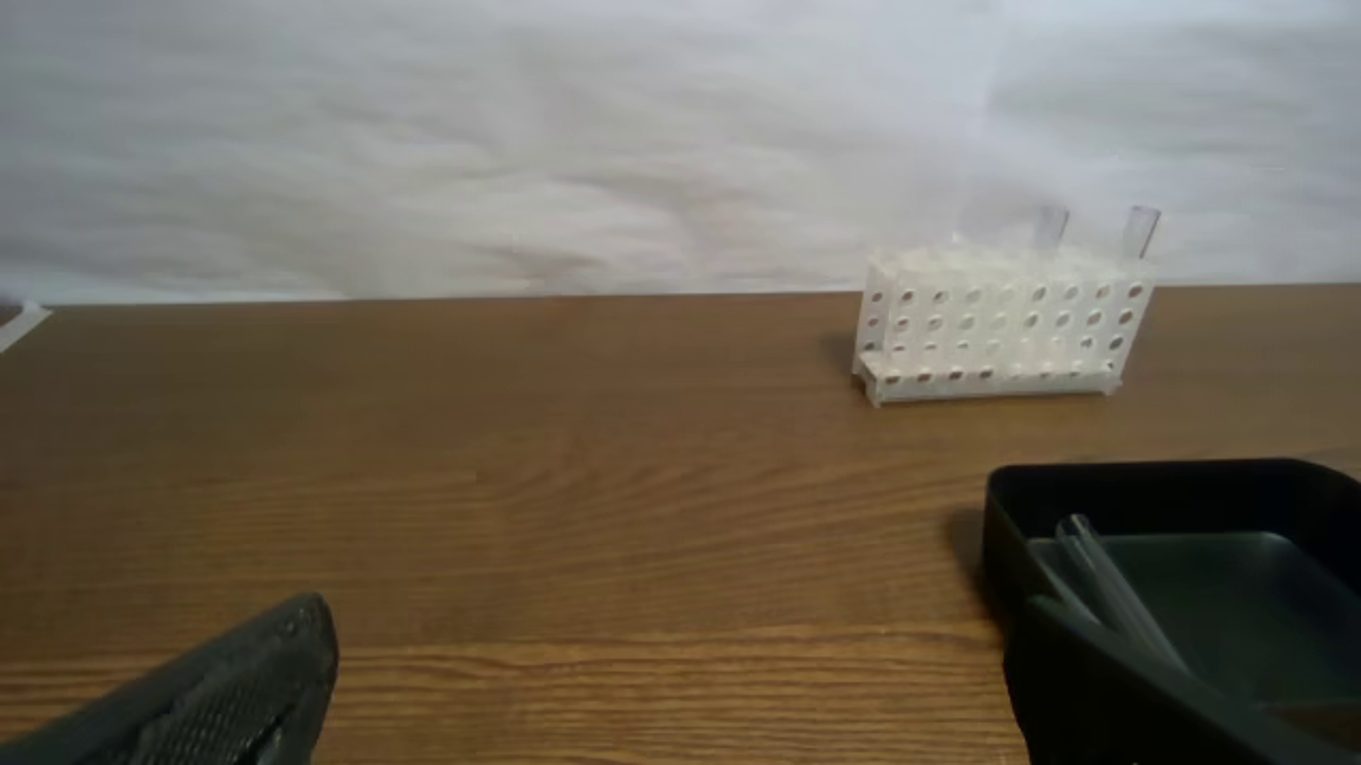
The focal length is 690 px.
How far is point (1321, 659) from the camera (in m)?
0.293
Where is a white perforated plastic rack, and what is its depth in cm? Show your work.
Location: (989, 321)
Opposite edges: (861, 313), (1150, 298)
Size in the image = sqrt((1150 - 861)^2 + (313 - 298)^2) = 289 px
Physical size: about 18.2 cm
Distance = focal length * physical size / size in the image = 690 * 18.2 / 289 = 43.5 cm
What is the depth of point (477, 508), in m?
0.382
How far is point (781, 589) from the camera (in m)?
0.330
